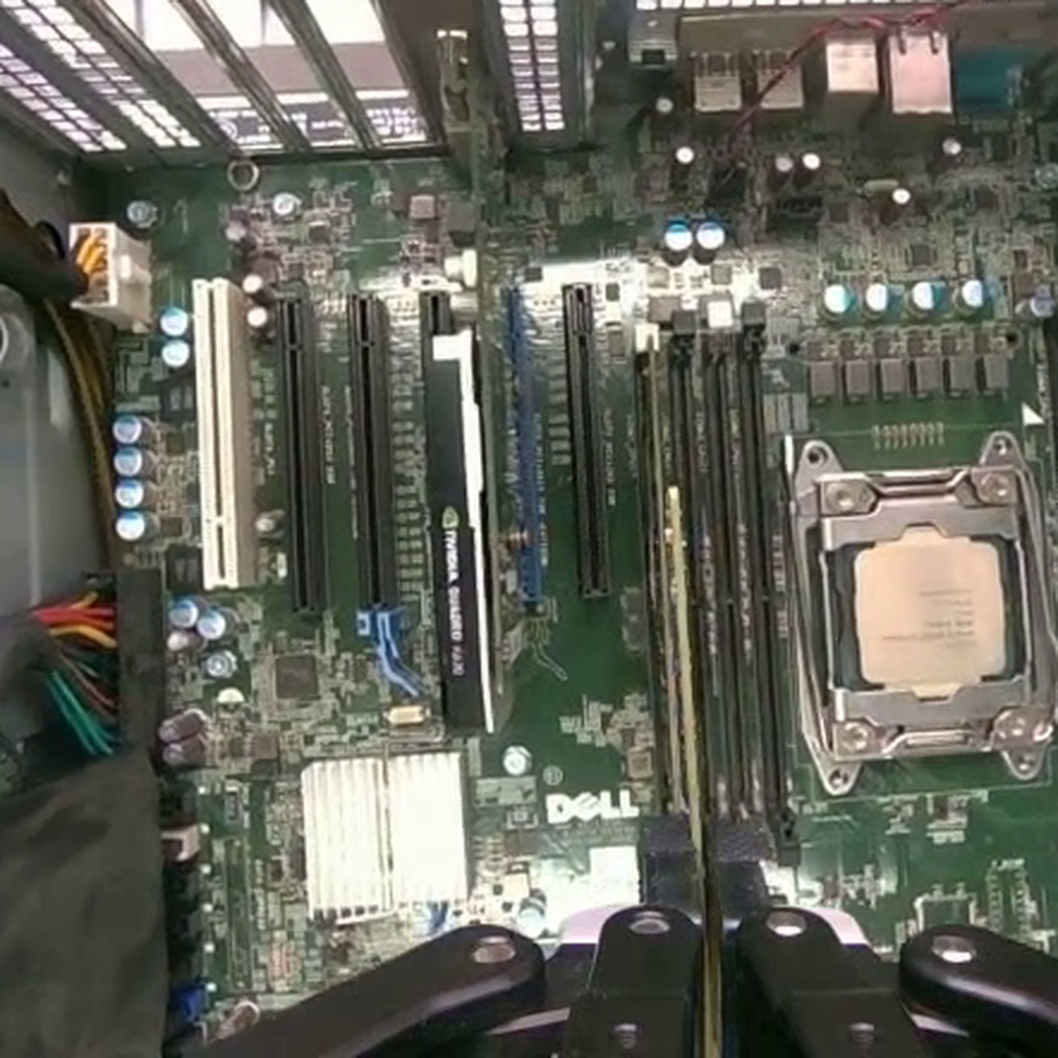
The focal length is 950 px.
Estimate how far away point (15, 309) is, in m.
0.234
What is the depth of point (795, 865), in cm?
27.2
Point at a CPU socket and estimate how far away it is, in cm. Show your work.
Pixel: (927, 652)
Endpoints: (794, 618), (1049, 598)
Apparent size = √((1049 - 794)² + (618 - 598)²) = 256 px
Physical size ≈ 7.6 cm
Distance from the camera = focal length × physical size / apparent size = 950 × 7.6 / 256 = 28.2 cm
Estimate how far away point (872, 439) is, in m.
0.281
